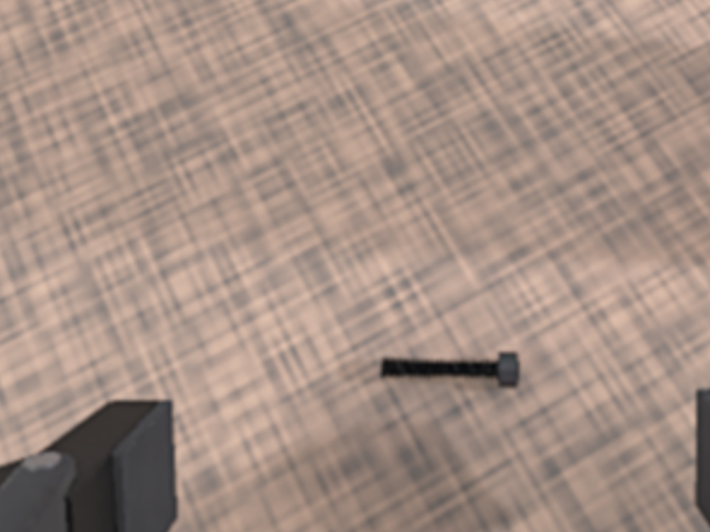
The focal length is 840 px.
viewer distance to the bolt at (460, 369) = 181 mm
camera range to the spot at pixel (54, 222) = 209 mm
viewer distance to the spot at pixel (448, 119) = 206 mm
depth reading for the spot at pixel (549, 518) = 175 mm
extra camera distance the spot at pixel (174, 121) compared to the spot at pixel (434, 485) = 34 mm
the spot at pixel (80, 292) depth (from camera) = 202 mm
